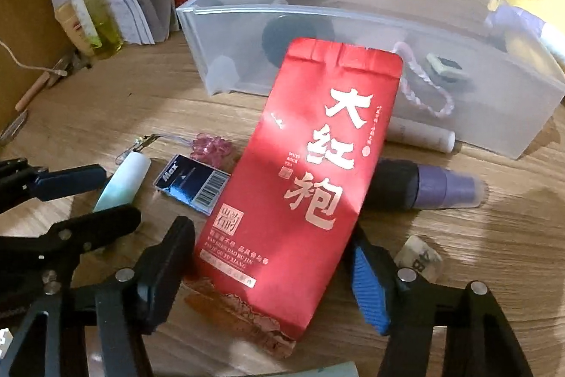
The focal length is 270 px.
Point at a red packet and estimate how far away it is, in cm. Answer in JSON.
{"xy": [274, 238], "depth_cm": 9.5}
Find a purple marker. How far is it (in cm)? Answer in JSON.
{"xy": [400, 183], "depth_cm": 11.3}
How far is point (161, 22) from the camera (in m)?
0.29
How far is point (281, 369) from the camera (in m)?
0.09
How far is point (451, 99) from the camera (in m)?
0.12
